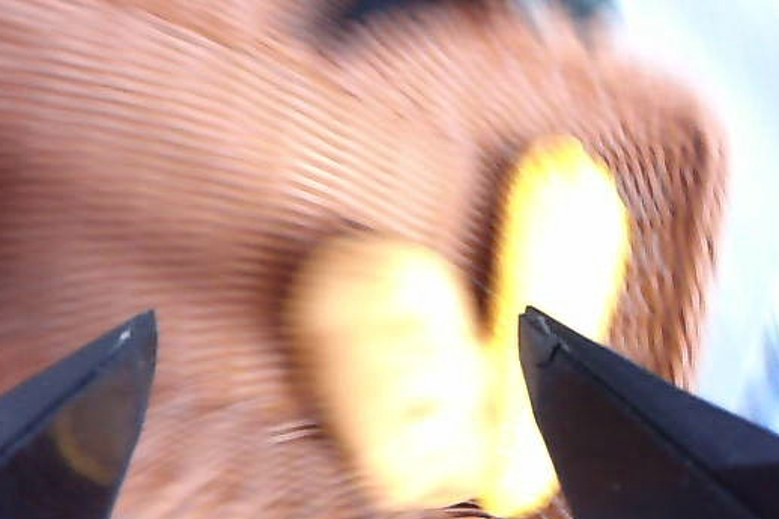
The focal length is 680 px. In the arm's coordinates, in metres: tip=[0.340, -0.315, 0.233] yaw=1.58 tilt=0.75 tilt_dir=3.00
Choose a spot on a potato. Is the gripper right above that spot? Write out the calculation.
Potato: at (382, 336)
Going straight down, the gripper lands at: (291, 394)
Error right in the picture ~ 0.026 m
Error up in the picture ~ 0.016 m
Picture right, in the arm's axes = (cos(yaw), sin(yaw)) = (cos(1.58), sin(1.58)) = (-0.009, 1.000)
Picture up, in the arm's axes = (-sin(yaw), cos(yaw)) = (-1.000, -0.009)
Move = error right * picture right + error up * picture up = 0.026 * (-0.009, 1.000) + 0.016 * (-1.000, -0.009) = (-0.016, 0.026) m
New position = tip + move = (0.340, -0.315) + (-0.016, 0.026) = (0.324, -0.289) m
Distance to move = sqrt((-0.016)**2 + 0.026**2) = 0.031 m
Lined up (within 0.02 m)? 0.031 >= 0.02, so no
